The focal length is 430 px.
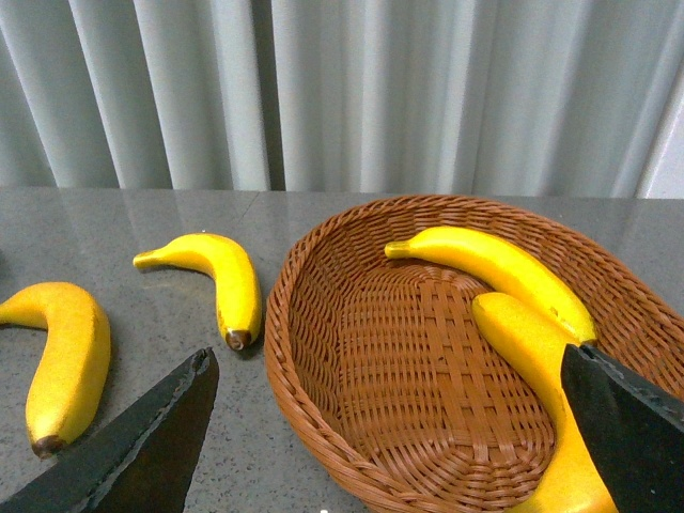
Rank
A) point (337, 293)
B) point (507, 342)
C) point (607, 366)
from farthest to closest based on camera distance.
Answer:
point (337, 293)
point (507, 342)
point (607, 366)

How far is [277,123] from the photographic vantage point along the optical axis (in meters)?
0.611

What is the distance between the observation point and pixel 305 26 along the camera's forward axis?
0.540 m

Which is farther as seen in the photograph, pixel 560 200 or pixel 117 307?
pixel 560 200

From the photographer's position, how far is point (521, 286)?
1.103ft

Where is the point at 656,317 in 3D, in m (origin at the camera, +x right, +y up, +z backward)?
(0.203, -0.036, -0.272)

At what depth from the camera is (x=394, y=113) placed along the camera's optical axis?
23.54 inches

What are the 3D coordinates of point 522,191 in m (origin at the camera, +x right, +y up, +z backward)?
(0.273, 0.106, -0.645)

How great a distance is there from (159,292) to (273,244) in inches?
5.38

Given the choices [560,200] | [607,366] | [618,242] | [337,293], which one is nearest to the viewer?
[607,366]

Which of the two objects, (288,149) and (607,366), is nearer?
(607,366)

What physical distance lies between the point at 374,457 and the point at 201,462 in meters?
0.102

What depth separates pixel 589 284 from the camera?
1.083 feet

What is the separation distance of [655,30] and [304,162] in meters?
0.481

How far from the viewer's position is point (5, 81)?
1.998ft

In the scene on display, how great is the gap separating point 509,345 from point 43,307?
1.148 feet

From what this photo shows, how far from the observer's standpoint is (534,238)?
38.5 centimetres

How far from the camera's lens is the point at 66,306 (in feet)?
1.048

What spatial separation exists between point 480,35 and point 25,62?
1.967 ft

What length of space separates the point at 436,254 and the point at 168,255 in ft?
0.863

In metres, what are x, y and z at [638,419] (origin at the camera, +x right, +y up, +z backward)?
(0.054, -0.029, -0.077)

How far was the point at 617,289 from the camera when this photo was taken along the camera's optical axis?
0.306 m
